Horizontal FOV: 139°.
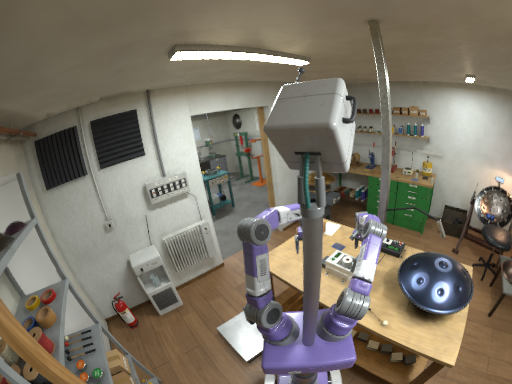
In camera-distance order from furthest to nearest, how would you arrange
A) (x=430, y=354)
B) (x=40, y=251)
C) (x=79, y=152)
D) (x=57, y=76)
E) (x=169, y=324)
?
(x=169, y=324) → (x=79, y=152) → (x=40, y=251) → (x=57, y=76) → (x=430, y=354)

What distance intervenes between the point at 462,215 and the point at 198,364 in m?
4.309

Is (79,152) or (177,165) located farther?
(177,165)

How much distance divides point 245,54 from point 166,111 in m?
1.203

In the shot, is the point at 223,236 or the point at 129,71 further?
the point at 223,236

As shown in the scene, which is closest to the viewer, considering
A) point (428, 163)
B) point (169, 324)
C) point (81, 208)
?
point (81, 208)

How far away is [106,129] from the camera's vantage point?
1.632 m

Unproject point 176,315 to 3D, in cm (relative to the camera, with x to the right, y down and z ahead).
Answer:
(-93.8, 145.7, 208.0)

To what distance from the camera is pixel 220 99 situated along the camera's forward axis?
7.841 ft

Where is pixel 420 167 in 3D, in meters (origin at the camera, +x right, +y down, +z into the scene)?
(2.929, -0.436, 2.955)

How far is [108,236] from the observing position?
185.2cm

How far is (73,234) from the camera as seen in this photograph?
158.7 cm

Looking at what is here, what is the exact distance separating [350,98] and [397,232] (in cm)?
342.9

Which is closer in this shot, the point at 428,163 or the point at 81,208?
the point at 81,208

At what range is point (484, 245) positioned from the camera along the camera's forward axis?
1748 mm

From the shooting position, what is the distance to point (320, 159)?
0.427 metres

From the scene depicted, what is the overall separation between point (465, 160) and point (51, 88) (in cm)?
491.2

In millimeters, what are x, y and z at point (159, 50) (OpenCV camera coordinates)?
(-552, -809, 932)

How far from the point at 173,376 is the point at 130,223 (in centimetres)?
164.1

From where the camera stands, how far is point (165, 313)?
209.2 cm

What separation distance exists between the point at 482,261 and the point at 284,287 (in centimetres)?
292.4

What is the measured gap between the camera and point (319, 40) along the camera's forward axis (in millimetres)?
1132

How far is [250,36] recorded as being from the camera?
1009 mm
